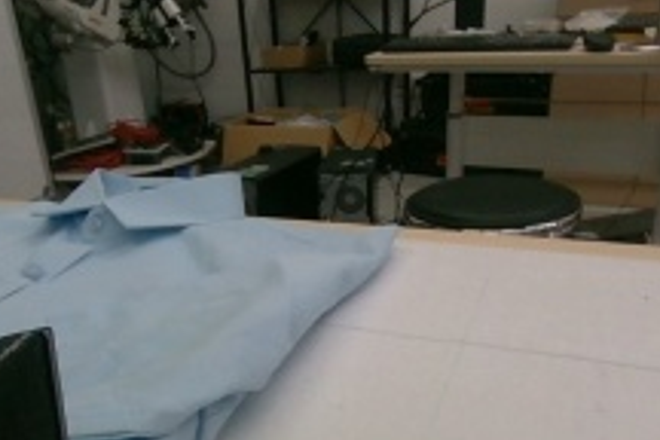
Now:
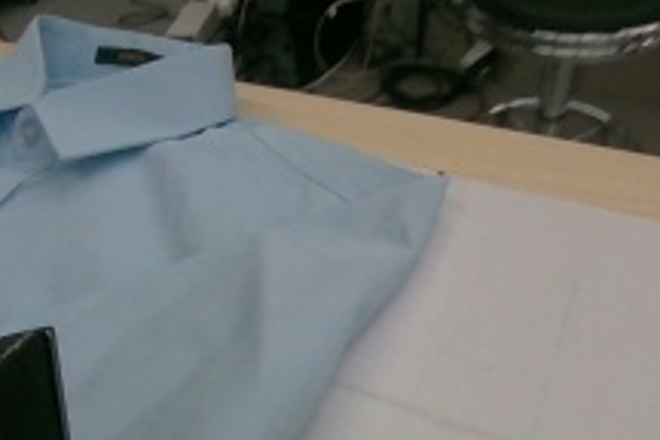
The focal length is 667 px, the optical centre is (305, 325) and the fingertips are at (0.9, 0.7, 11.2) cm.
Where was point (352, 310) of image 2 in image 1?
[338, 283]
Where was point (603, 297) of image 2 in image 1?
[509, 282]
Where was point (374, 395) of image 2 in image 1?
[354, 327]
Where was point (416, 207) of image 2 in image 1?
[378, 239]
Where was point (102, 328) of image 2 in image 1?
[160, 306]
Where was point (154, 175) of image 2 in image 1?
[190, 243]
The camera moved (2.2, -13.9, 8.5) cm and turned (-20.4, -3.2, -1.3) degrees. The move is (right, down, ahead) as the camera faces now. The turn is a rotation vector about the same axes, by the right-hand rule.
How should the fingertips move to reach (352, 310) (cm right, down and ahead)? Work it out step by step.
Match in image 1: (338, 283)
Lens distortion: small
Corrected for the turn = (338, 283) rotated by (20.4, 3.2, 1.3) degrees = (385, 28)
Shift in y = 28 - 310 = -282 px
Pixels from centre = 28 - 325 = -297 px
Depth = (focal length × move down - pixels from centre × move ahead) / shift = (667 × (-13.9) - (-297) × 8.5) / (-282) = (-9271.3 - (-2524.5)) / (-282) = -6746.8 / (-282) = 23.9 cm
Right of the camera = (x - centre x) × depth / focal length = (352 - 305) × 23.9 / 667 = 1.7 cm
Down from the camera = (y - centre y) × depth / focal length = (310 - 325) × 23.9 / 667 = -0.5 cm
From the fingertips = (right, down, depth) - fingertips = (1.7, -0.5, 23.9) - (0.9, 0.7, 11.2) = (0.8, -1.2, 12.7) cm
Between the fingers? no
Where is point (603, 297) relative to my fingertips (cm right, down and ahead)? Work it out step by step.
Match in image 1: (509, 282)
Lens distortion: small
Corrected for the turn = (509, 282) rotated by (20.4, 3.2, 1.3) degrees = (576, 29)
Shift in y = 29 - 297 = -268 px
Pixels from centre = 29 - 325 = -296 px
Depth = (focal length × move down - pixels from centre × move ahead) / shift = (667 × (-13.9) - (-296) × 8.5) / (-268) = (-9271.3 - (-2516)) / (-268) = -6755.3 / (-268) = 25.2 cm
Right of the camera = (x - centre x) × depth / focal length = (603 - 305) × 25.2 / 667 = 11.3 cm
Down from the camera = (y - centre y) × depth / focal length = (297 - 325) × 25.2 / 667 = -1.1 cm
From the fingertips = (right, down, depth) - fingertips = (11.3, -1.1, 25.2) - (0.9, 0.7, 11.2) = (10.4, -1.8, 14.0) cm
Between the fingers? no
